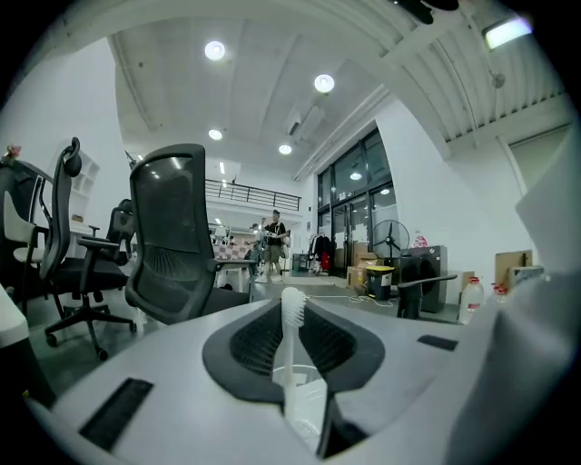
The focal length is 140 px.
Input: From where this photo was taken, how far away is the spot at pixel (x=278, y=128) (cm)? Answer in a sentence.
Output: From the lens, the spot at pixel (x=278, y=128) is about 492 centimeters away.
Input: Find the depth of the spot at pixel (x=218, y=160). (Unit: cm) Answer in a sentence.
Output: The distance between the lens and the spot at pixel (x=218, y=160) is 626 centimeters.
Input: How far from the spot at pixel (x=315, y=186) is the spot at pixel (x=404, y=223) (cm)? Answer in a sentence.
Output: The direct distance between the spot at pixel (x=404, y=223) and the spot at pixel (x=315, y=186) works out to 454 centimeters.
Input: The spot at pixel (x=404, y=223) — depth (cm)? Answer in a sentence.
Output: From the viewpoint of this photo, the spot at pixel (x=404, y=223) is 235 centimeters away.
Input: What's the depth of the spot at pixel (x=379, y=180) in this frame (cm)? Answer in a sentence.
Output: The z-distance from the camera to the spot at pixel (x=379, y=180) is 319 centimeters.
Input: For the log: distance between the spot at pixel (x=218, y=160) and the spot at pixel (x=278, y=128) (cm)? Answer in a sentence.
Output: The spot at pixel (x=218, y=160) and the spot at pixel (x=278, y=128) are 357 centimeters apart.
